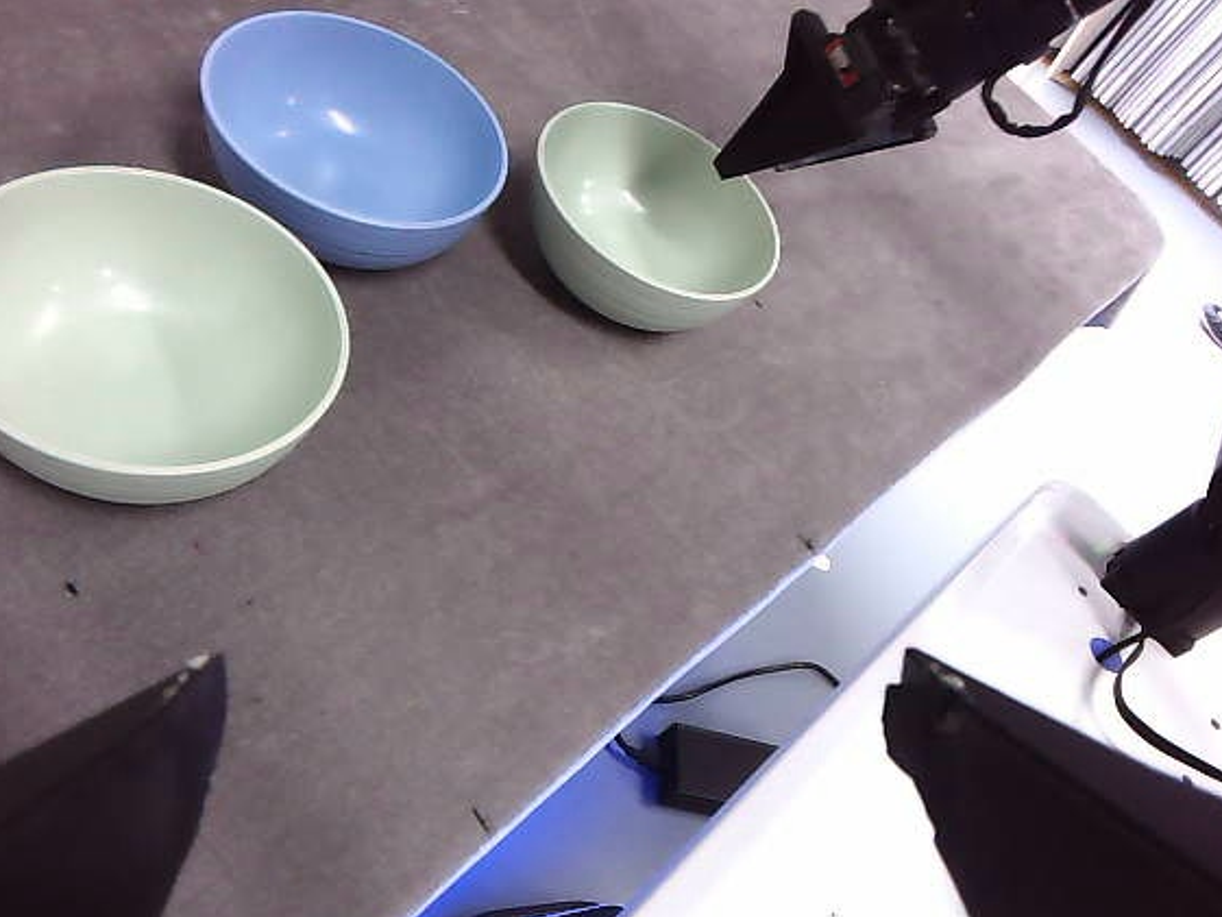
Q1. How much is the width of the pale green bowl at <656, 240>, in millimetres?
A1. 138

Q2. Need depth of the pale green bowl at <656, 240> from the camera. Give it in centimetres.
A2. 56.7

